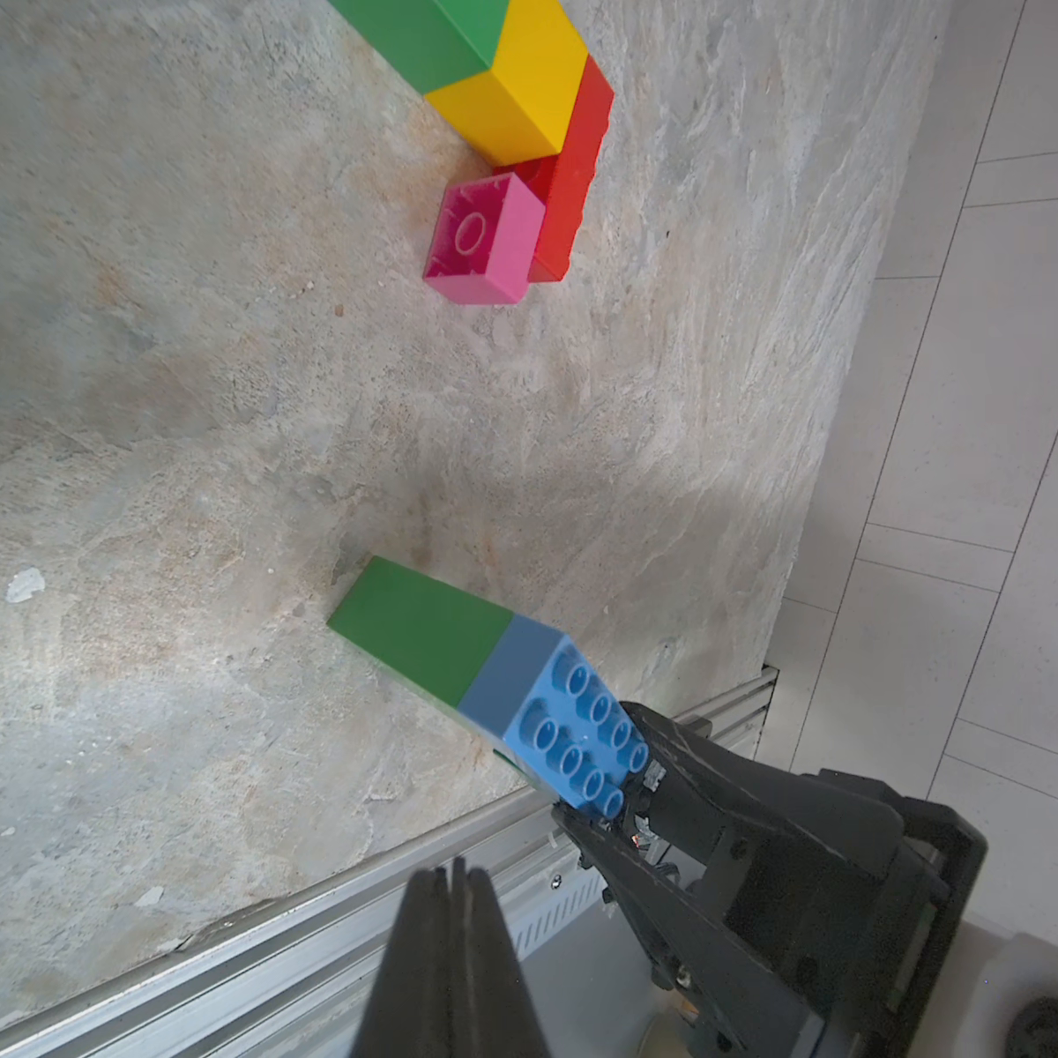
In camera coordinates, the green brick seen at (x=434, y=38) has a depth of 16.3 centimetres.
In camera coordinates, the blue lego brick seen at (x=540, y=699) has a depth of 15.2 centimetres.
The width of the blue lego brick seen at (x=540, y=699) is 3.1 centimetres.
